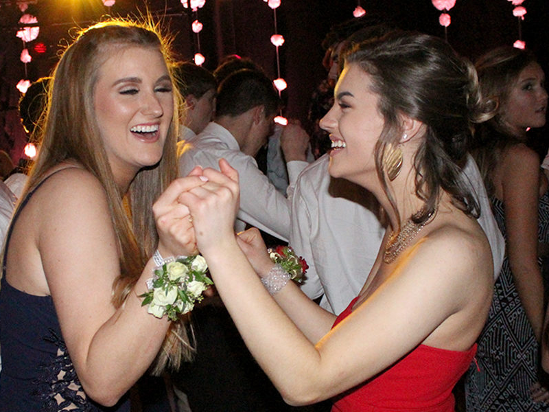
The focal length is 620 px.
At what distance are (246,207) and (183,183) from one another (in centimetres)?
219

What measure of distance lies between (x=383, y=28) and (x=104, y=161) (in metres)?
1.36

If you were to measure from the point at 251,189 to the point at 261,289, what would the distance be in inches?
85.8

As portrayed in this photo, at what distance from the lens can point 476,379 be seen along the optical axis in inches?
110

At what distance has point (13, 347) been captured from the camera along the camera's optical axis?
1.59 m

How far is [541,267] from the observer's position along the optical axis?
117 inches

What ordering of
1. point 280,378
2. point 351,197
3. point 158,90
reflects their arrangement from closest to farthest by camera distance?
1. point 280,378
2. point 158,90
3. point 351,197

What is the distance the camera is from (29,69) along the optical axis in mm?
8205

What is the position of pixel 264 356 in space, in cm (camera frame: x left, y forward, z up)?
(2, 124, -30)

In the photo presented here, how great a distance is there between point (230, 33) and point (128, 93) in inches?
234

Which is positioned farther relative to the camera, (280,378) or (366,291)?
(366,291)

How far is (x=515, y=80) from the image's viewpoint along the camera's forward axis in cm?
290

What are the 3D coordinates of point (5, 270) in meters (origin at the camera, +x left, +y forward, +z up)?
(0.69, 1.60, -0.17)

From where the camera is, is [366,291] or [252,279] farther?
[366,291]

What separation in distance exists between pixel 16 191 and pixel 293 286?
1.92m

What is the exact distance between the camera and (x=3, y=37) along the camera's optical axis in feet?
26.8

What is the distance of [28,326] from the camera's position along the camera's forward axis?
61.2 inches

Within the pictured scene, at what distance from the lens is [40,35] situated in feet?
25.9

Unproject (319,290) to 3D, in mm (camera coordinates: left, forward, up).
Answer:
(-198, 2707, -373)

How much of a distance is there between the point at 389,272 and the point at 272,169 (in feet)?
10.8

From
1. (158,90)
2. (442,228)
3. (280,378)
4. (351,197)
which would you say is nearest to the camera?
(280,378)

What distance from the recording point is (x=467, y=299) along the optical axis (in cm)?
143

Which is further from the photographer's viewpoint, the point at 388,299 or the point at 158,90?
the point at 158,90
